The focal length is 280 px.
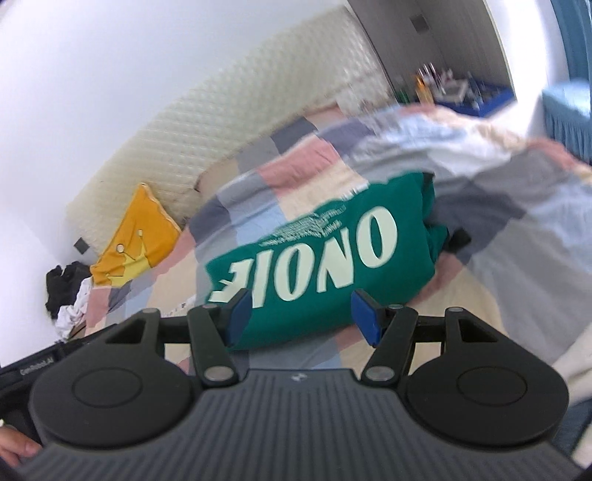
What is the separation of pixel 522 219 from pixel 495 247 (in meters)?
0.07

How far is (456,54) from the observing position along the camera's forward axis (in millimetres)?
996

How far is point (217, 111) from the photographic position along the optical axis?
1070 millimetres

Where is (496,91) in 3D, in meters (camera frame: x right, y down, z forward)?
(0.861, -0.613, 0.851)

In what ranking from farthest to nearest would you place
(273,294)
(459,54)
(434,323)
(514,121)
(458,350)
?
(459,54)
(514,121)
(273,294)
(434,323)
(458,350)

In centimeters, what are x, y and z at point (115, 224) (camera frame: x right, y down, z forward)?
(-96.5, -3.6, 118.4)

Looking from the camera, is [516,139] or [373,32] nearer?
[516,139]

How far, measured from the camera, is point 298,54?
100.2 centimetres

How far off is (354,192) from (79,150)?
1401 millimetres

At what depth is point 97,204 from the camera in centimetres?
113.5

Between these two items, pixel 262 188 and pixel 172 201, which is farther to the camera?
pixel 172 201

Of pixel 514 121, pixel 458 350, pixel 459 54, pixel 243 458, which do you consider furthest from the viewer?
pixel 459 54

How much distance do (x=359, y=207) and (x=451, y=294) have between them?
20.1 centimetres

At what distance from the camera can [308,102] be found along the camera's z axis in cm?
109.5

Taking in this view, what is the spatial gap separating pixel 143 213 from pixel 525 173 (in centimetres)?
132.4

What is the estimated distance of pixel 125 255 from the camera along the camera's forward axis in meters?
1.09

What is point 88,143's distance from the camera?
104.6cm

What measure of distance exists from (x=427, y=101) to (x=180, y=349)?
128.2 centimetres

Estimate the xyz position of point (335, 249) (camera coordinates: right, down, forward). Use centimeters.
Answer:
(5.4, 2.9, 41.8)

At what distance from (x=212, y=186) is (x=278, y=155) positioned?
302 millimetres

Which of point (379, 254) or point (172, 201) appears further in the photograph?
point (172, 201)

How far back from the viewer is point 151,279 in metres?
0.90

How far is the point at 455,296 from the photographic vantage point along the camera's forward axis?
32.1 cm
